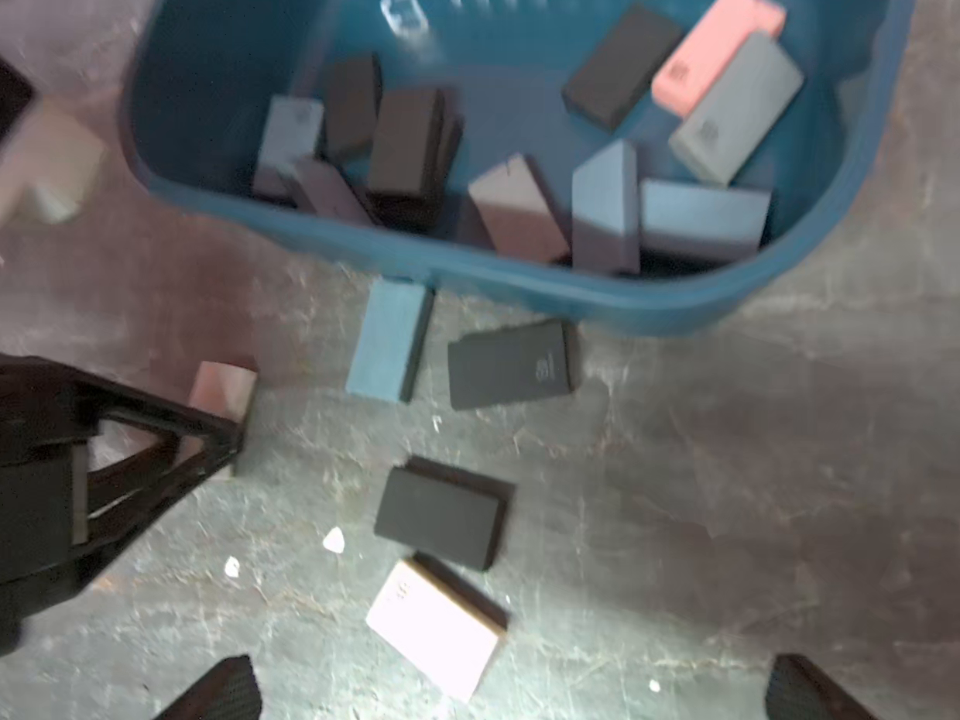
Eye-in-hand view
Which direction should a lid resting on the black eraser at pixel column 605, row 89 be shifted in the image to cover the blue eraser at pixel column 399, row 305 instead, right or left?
left
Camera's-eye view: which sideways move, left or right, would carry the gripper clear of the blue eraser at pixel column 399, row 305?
right
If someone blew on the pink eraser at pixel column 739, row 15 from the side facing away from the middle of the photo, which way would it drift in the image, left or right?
left
